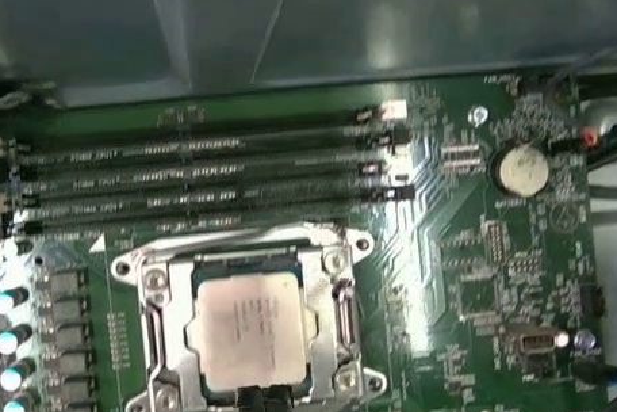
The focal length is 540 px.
**Question:** If a printer prints this photo starting from its top edge, which of the coin battery near [518, 170] or the cpu gets printed first?
**Answer:** the coin battery

**Question:** Suppose a robot labels objects in order along a horizontal pass, and the coin battery near [518, 170] gets an earlier label than the cpu. Did it start at the right or left?
**Answer:** right

**Question:** Turn the image a quarter turn anticlockwise: which of the cpu or the coin battery near [518, 170] is then nearer the left-hand edge?
**Answer:** the coin battery

**Question:** In Hebrew reading order, which of the coin battery near [518, 170] or the cpu would be read first?
**Answer:** the coin battery

